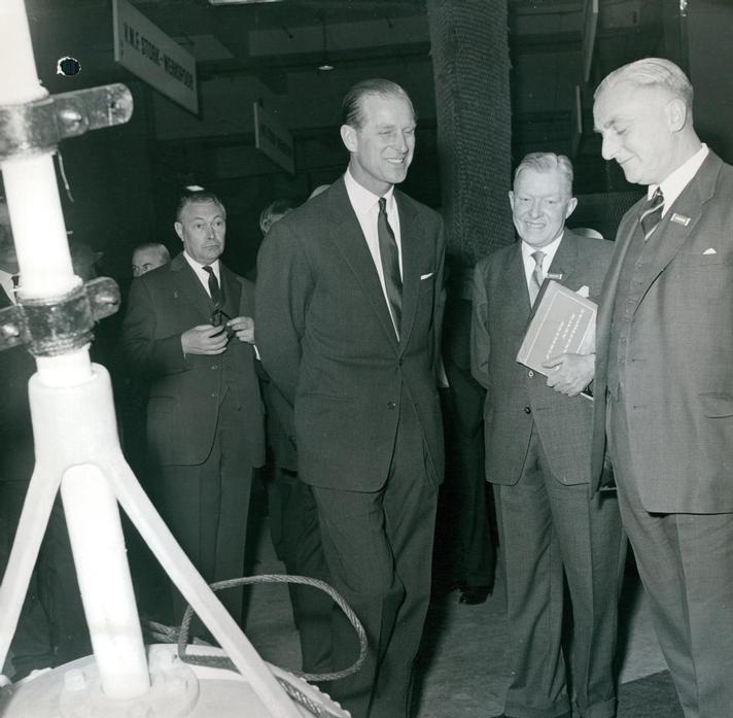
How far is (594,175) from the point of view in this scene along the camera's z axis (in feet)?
56.9

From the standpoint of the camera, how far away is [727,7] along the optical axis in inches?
174

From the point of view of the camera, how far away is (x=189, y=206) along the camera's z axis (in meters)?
3.78

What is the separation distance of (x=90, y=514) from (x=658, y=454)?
1.69 metres

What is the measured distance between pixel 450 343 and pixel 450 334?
4 centimetres

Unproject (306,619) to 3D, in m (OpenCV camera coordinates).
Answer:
(-0.22, 0.94, 3.25)

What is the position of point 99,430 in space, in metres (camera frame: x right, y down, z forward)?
(-0.26, 0.07, 0.89)

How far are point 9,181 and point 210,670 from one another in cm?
59

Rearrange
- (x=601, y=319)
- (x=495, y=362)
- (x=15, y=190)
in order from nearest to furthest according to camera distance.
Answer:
(x=15, y=190)
(x=601, y=319)
(x=495, y=362)

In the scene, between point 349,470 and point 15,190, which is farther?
point 349,470

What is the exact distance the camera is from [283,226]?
274 cm

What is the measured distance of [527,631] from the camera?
293cm

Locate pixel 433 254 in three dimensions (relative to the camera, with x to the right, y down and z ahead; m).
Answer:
(0.22, -0.34, 2.96)

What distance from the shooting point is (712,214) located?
7.13 feet

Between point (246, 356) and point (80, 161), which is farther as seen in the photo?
point (80, 161)

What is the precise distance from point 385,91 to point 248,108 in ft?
41.6

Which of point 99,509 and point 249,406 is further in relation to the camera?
point 249,406

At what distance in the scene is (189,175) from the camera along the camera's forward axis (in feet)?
52.7

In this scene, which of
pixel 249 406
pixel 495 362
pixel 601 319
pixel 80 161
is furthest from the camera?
pixel 80 161

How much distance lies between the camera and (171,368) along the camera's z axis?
352 centimetres

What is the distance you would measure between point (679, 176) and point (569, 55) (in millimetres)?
12404

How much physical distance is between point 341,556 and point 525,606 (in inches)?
26.2

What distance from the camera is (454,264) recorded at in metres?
3.99
